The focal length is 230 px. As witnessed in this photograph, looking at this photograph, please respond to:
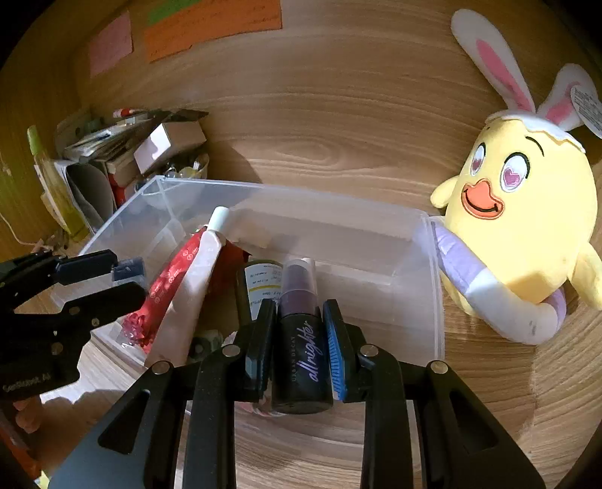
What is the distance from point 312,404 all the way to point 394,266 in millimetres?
153

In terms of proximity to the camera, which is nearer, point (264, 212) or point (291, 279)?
point (291, 279)

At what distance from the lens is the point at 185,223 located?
0.240 m

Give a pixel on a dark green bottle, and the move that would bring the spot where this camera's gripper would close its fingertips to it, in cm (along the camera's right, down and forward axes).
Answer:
(259, 281), offset (-2.7, -1.5, 2.3)

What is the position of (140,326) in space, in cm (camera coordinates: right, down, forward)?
(-13.9, 6.8, 16.3)

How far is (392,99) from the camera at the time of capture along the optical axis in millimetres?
183

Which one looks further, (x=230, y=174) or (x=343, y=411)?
(x=230, y=174)

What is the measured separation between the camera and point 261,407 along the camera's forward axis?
119 millimetres

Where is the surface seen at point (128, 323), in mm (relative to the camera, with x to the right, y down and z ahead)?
(-154, 67, 163)

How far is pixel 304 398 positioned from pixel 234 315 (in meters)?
0.120

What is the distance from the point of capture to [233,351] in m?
0.077

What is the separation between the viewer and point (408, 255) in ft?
0.585

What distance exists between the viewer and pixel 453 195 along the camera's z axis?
0.548 feet

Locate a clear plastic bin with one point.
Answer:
[429,263]

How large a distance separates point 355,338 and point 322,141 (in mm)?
222

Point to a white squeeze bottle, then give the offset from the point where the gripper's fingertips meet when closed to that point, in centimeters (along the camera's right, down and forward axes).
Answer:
(195, 286), offset (-7.6, -1.0, 2.9)

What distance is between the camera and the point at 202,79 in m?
0.214

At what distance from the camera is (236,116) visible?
0.803ft

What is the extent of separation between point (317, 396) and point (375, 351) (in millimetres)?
28

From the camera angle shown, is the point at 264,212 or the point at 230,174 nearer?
the point at 264,212
